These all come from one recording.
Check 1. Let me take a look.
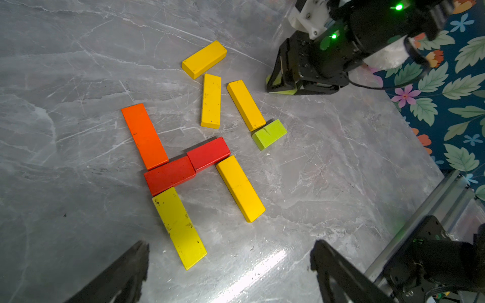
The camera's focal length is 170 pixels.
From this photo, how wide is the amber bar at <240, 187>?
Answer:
~3.2 centimeters
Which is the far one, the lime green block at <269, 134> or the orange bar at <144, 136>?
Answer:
the lime green block
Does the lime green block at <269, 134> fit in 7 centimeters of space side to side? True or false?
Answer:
true
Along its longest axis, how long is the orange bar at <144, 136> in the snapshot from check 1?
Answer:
~9.0 centimeters
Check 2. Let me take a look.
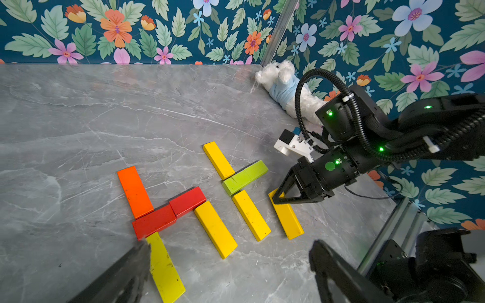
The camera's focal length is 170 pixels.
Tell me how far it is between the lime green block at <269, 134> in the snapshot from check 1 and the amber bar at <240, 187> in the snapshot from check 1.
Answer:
~10.5 centimeters
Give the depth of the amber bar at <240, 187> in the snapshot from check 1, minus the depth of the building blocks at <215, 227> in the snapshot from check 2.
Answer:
-4.7 centimeters
